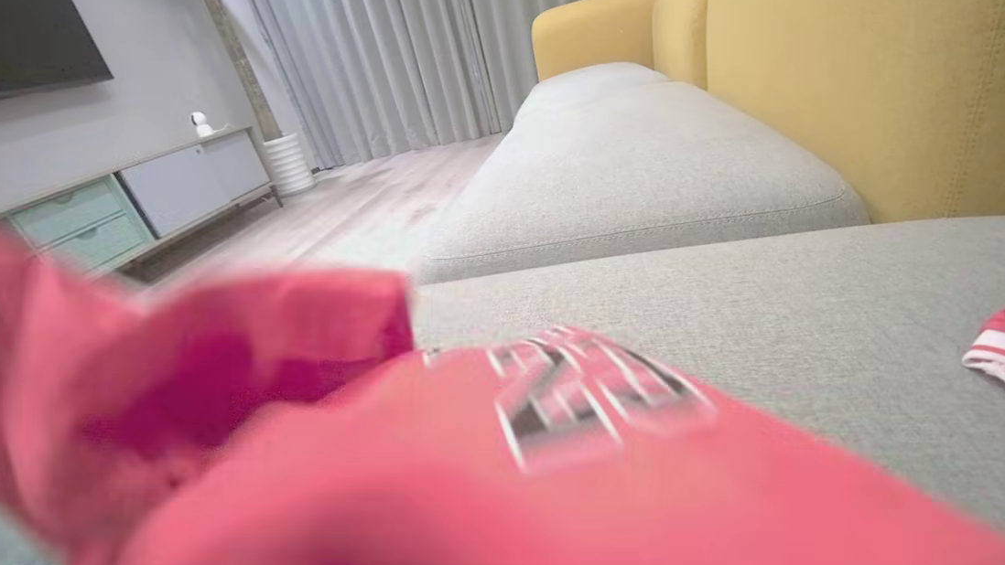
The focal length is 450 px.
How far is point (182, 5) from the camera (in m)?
2.590
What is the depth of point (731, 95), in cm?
105.6
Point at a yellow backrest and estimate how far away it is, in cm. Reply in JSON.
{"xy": [898, 95], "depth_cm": 45.3}
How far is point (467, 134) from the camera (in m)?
3.486
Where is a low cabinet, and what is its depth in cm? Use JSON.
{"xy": [119, 205], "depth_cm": 188.1}
